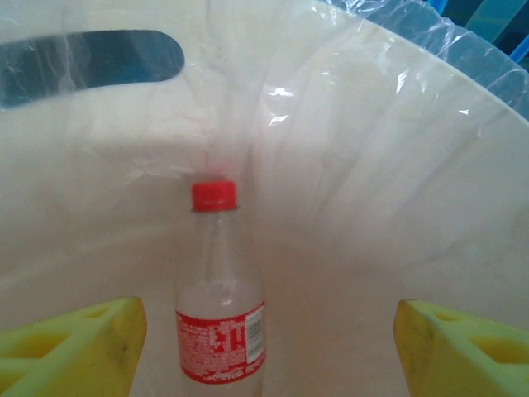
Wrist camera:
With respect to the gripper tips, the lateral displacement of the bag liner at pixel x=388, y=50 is 49 mm right.
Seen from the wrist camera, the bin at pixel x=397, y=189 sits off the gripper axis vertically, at 5 mm up.
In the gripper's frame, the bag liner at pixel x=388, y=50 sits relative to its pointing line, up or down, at 67 mm up.
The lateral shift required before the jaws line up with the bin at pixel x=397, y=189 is 63 mm right.
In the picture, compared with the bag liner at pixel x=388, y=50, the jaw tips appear lower.
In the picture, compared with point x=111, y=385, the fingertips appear higher.
